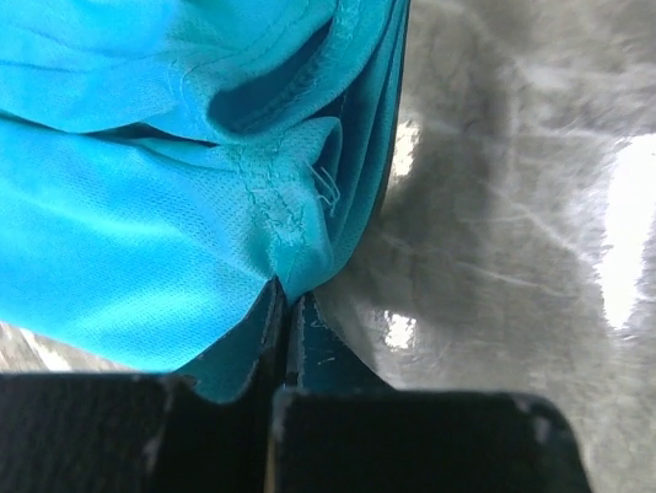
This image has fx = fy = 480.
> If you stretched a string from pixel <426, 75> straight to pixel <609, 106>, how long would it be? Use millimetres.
45
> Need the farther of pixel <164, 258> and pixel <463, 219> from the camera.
pixel <164, 258>
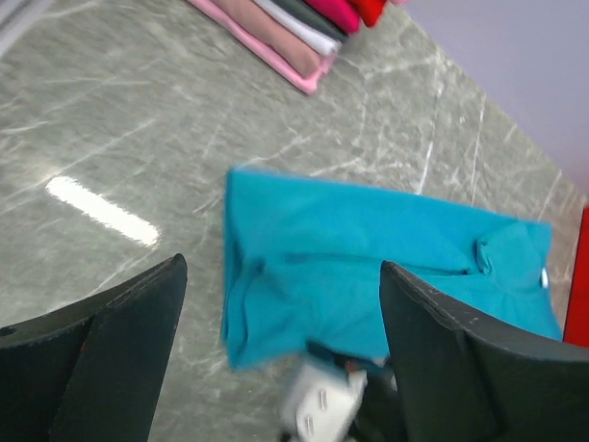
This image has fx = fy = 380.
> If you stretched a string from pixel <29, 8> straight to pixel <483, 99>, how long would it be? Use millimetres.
646
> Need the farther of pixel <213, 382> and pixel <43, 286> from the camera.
pixel <213, 382>
